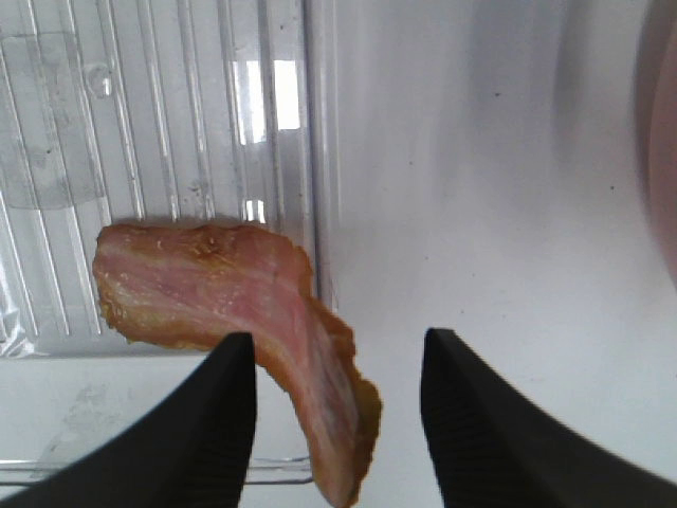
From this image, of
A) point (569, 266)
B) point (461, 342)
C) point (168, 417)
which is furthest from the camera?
point (569, 266)

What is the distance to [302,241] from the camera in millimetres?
169

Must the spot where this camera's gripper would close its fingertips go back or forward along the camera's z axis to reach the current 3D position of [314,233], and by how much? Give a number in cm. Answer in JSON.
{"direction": "forward", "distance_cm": 4.8}

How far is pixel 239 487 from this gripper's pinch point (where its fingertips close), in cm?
3.2

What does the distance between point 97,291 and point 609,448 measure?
0.193m

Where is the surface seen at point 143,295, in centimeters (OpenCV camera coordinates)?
(-6.3, 2.1, 17.1)

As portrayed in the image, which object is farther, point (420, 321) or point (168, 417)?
point (420, 321)

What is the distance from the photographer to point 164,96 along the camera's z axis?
15.5 centimetres

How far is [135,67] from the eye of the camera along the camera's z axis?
0.152m

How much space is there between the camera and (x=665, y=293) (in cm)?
17.5

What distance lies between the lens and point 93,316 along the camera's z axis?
0.589 ft

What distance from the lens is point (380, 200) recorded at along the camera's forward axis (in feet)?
0.542

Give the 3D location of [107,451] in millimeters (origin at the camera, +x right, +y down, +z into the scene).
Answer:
(-32, 30, 73)

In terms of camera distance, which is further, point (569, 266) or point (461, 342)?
point (569, 266)

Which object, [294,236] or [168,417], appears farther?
[294,236]

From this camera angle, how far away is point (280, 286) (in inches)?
6.39

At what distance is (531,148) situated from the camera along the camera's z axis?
0.159 metres

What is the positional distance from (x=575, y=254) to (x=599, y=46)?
6.4cm

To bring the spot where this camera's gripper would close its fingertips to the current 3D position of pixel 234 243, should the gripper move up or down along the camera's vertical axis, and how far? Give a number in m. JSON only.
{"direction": "up", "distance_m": 0.028}

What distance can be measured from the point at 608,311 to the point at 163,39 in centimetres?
16.5

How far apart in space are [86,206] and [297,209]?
0.067 metres

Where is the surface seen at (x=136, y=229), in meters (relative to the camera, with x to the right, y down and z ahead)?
(-0.063, -0.001, 0.166)

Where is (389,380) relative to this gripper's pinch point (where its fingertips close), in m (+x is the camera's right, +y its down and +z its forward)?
(0.019, 0.022, 0.067)

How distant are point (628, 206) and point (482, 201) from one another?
1.79 inches

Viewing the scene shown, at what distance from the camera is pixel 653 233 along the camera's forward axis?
0.168 meters

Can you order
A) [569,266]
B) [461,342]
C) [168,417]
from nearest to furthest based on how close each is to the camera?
[168,417] → [461,342] → [569,266]
